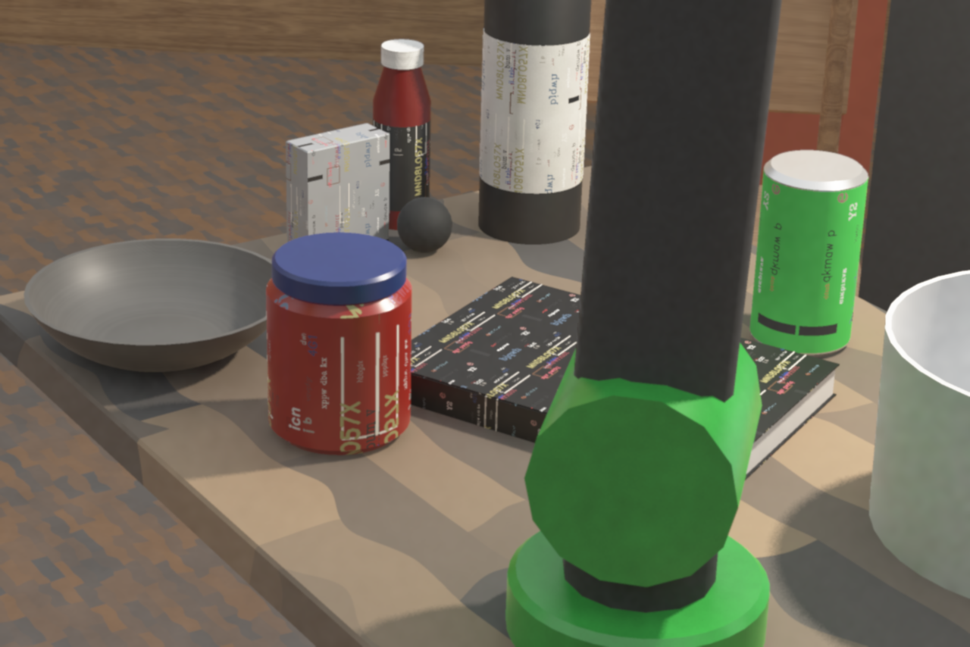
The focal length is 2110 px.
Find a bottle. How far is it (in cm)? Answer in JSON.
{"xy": [404, 123], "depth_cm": 151.5}
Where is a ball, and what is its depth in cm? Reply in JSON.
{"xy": [424, 225], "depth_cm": 148.7}
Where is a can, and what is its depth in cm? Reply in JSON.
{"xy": [808, 251], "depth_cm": 133.4}
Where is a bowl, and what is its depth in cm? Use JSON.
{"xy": [153, 302], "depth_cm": 140.1}
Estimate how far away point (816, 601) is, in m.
1.10
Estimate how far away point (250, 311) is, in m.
1.38
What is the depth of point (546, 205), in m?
1.52
